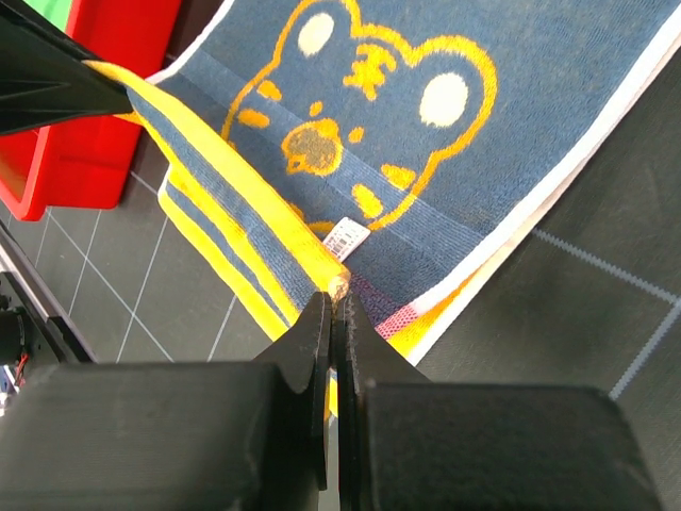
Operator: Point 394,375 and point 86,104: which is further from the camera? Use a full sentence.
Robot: Depth comparison of point 394,375 and point 86,104: the farther is point 86,104.
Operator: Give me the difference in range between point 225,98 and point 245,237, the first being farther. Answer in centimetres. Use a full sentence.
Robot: Point 225,98 is farther from the camera than point 245,237 by 4.0 centimeters.
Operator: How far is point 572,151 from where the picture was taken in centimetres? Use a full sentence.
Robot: Relative to the camera, point 572,151 sits at a depth of 17.7 centimeters.
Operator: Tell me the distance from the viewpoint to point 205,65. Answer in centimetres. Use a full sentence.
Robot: Relative to the camera, point 205,65 sits at a depth of 28.8 centimeters.
